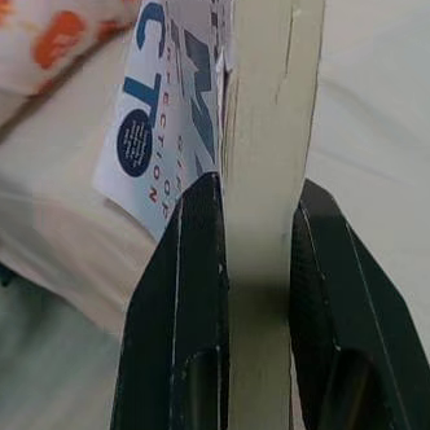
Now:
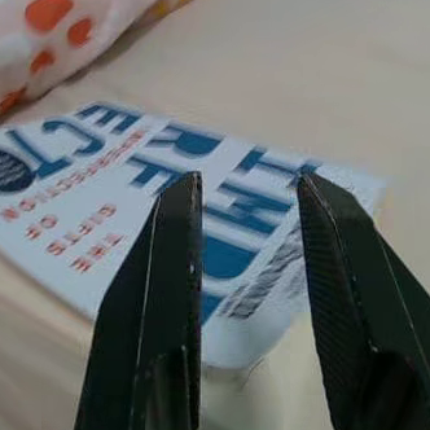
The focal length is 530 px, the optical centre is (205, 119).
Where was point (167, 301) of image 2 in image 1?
on the gripper
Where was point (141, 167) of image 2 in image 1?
hidden
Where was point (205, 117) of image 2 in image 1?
hidden
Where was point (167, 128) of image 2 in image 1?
hidden
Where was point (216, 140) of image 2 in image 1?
hidden
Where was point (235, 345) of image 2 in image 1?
hidden
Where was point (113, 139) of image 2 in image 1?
hidden
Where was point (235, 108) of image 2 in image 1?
hidden
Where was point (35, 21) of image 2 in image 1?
out of view
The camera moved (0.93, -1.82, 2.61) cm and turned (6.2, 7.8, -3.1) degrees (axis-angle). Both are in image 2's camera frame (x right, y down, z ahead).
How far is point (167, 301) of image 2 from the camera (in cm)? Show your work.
In image 1: it moves with the camera, so can't triangulate
Estimated depth ≈ 7.3 cm
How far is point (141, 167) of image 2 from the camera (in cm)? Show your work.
In image 1: hidden, so can't triangulate
Estimated depth ≈ 30.7 cm
